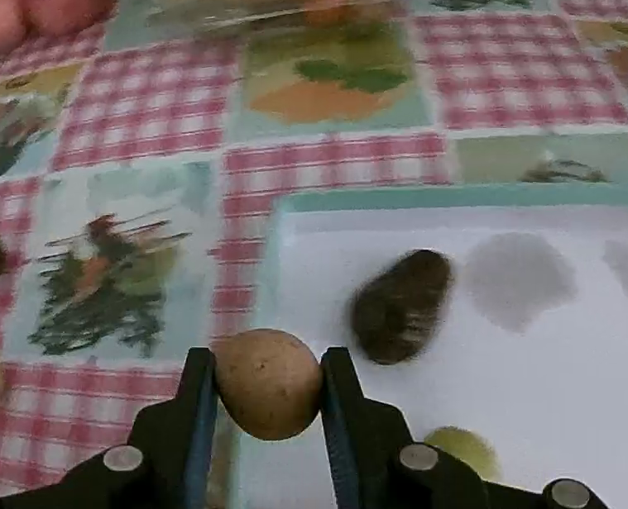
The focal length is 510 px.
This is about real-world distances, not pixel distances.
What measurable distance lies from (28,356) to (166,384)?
0.087 metres

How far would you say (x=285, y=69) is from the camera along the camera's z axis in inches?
12.37

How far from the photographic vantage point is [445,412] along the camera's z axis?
0.205 metres

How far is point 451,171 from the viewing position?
259mm

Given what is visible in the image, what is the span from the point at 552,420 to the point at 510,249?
0.279ft

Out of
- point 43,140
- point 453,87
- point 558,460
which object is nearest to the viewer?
point 558,460

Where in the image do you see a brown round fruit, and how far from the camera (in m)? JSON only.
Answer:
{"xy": [267, 382], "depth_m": 0.107}

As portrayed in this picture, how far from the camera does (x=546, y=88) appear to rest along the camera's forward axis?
10.97 inches

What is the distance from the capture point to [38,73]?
0.360 metres

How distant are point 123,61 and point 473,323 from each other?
1.016 ft

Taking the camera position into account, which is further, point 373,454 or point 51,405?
point 51,405

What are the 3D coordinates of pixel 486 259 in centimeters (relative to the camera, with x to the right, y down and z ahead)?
(8.4, 0.3, 23.7)

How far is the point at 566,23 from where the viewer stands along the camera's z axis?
1.045 ft

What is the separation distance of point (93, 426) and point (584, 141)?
303 mm

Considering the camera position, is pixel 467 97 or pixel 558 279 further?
pixel 467 97

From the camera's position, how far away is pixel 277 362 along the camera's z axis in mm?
110

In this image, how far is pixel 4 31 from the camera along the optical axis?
36.9 centimetres

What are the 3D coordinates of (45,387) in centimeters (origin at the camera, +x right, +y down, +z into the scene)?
(-13.9, 7.2, 23.3)
